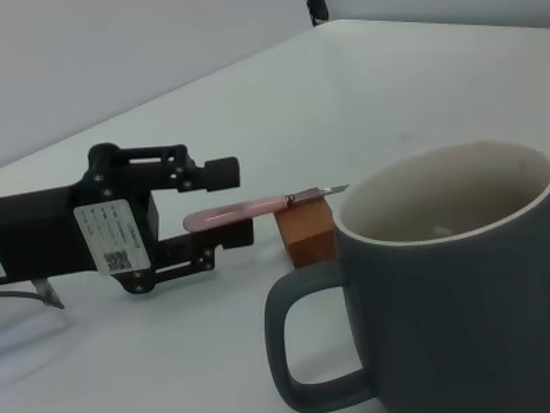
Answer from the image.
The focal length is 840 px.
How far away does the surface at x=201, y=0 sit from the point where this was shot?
36.2 in
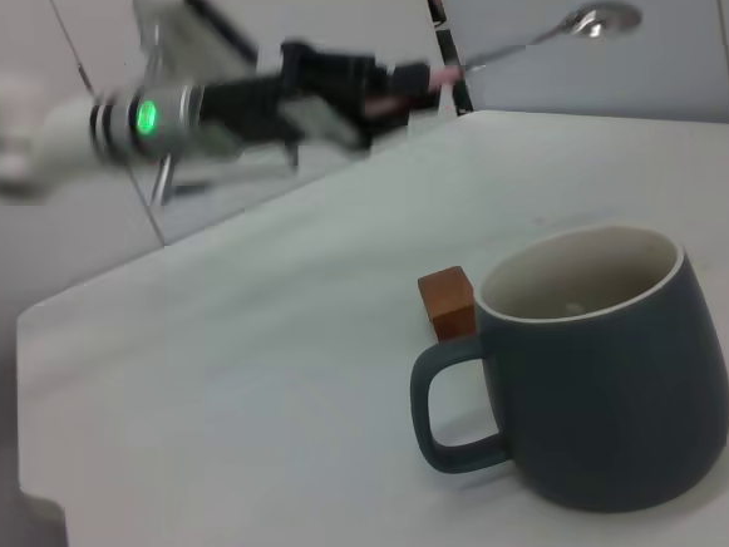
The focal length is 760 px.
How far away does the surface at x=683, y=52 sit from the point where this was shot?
26.1 in
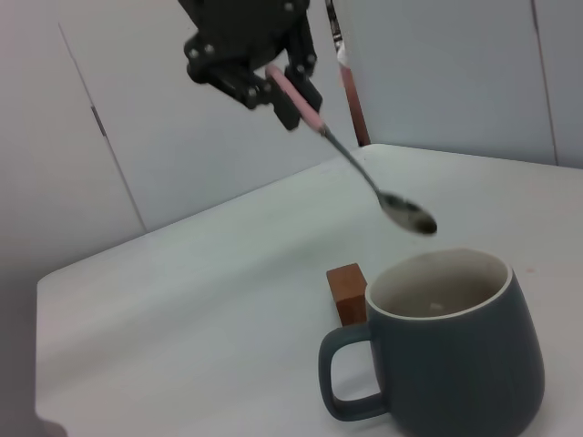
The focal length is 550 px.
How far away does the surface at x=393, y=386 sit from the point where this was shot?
12.6 in
